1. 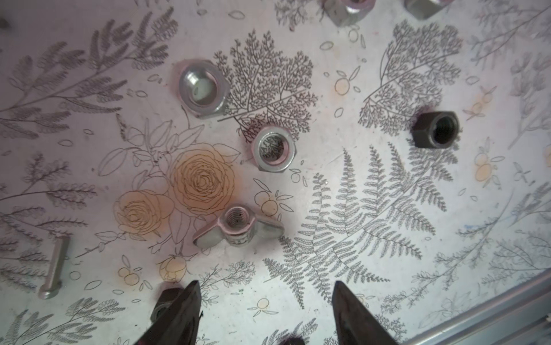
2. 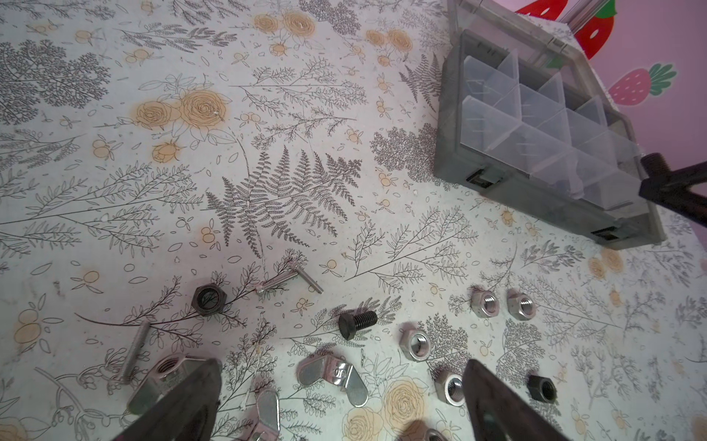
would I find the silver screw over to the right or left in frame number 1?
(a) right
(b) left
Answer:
b
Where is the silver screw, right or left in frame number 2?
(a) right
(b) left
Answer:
b
